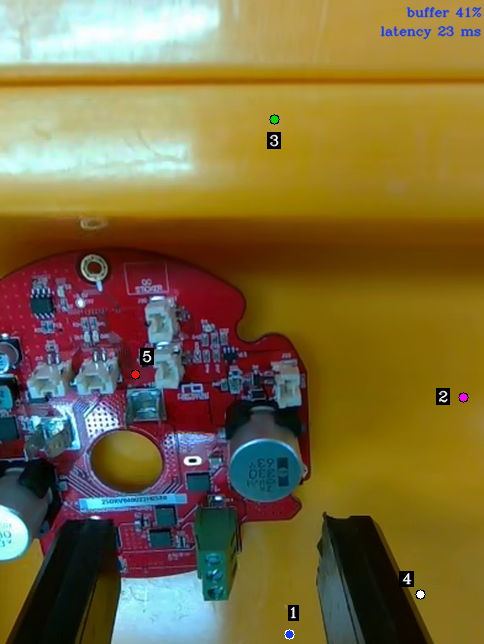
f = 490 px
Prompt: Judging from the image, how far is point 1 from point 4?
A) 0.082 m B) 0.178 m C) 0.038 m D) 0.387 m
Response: C

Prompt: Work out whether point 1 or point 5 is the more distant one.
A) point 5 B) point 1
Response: B

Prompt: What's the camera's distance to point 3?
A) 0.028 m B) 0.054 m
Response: B

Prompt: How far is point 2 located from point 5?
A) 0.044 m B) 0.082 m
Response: B

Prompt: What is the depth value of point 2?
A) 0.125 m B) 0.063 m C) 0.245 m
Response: A

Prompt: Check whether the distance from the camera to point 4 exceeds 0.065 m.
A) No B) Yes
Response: B

